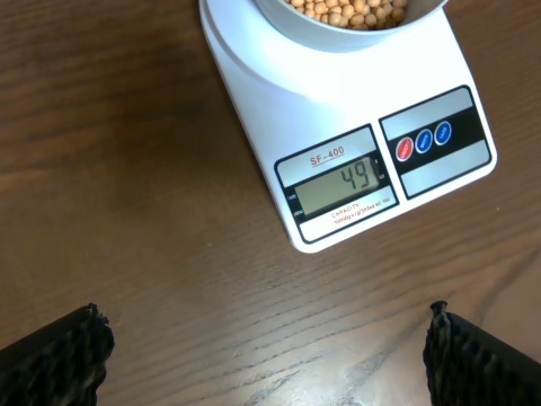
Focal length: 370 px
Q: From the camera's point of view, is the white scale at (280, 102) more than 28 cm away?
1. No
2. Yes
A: 1.
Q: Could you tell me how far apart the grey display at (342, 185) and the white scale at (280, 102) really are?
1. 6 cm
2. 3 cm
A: 1.
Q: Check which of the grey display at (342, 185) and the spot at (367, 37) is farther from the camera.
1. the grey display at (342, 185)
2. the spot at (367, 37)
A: 1.
